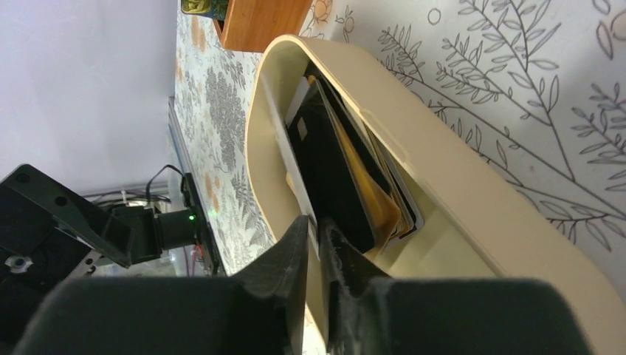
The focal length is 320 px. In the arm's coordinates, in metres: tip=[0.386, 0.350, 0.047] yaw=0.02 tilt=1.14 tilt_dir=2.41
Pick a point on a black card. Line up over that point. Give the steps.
Black card: at (333, 162)
Where the gripper would land: (377, 207)
Error right in the picture ~ 0.004 m
Error up in the picture ~ 0.027 m
Picture right, in the arm's axes = (cos(yaw), sin(yaw)) = (cos(0.02), sin(0.02)) = (1.000, 0.020)
Picture up, in the arm's axes = (-sin(yaw), cos(yaw)) = (-0.020, 1.000)
Move = error right * picture right + error up * picture up = 0.004 * (1.000, 0.020) + 0.027 * (-0.020, 1.000) = (0.003, 0.027) m
Goal = tip + move = (0.386, 0.350) + (0.003, 0.027) = (0.389, 0.377) m
Distance to move = sqrt(0.003**2 + 0.027**2) = 0.027 m
Lined up to begin with (within 0.02 m)? 0.027 >= 0.02, so no
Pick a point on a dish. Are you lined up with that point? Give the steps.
Dish: at (458, 177)
Where the gripper would land: (377, 207)
Error right in the picture ~ 0.066 m
Error up in the picture ~ 0.030 m
Picture right, in the arm's axes = (cos(yaw), sin(yaw)) = (cos(0.02), sin(0.02)) = (1.000, 0.020)
Picture up, in the arm's axes = (-sin(yaw), cos(yaw)) = (-0.020, 1.000)
Move = error right * picture right + error up * picture up = 0.066 * (1.000, 0.020) + 0.030 * (-0.020, 1.000) = (0.065, 0.031) m
Goal = tip + move = (0.386, 0.350) + (0.065, 0.031) = (0.451, 0.381) m
Distance to move = sqrt(0.065**2 + 0.031**2) = 0.072 m
Lined up (within 0.02 m)? 0.072 >= 0.02, so no
